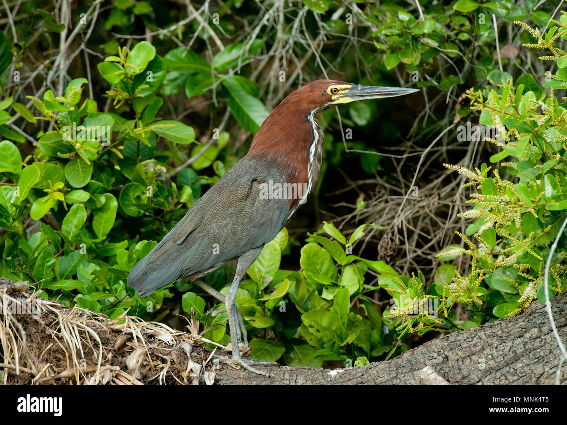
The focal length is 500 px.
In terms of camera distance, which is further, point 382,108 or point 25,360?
point 382,108

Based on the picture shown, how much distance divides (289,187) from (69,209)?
55.0 inches

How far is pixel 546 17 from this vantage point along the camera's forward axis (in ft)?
9.92

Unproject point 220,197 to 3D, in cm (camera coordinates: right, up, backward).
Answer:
(-37, 9, -296)

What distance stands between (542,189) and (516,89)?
0.53 m

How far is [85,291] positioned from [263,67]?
3139 mm

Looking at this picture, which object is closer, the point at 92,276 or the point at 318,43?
the point at 92,276

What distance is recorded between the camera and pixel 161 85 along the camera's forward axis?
130 inches

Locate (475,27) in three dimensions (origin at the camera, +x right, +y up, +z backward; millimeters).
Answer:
(1287, 1245, -3390)

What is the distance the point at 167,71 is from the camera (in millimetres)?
3593

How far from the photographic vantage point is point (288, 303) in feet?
9.90

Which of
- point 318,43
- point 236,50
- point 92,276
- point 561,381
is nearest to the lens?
point 561,381

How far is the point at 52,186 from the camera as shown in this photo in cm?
293

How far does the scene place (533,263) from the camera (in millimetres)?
2149

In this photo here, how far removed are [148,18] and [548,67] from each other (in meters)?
3.43

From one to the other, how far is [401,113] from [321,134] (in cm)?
237

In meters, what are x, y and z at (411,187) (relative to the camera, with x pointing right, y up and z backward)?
(0.81, 0.16, -3.20)

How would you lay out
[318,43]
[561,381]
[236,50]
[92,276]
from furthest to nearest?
[318,43], [236,50], [92,276], [561,381]

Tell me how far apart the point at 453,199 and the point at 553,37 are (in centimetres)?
177

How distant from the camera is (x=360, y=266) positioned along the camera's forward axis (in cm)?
311

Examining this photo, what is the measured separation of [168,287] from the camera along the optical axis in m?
3.24

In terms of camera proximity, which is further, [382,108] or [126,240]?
[382,108]

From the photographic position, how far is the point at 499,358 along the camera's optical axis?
2055 millimetres
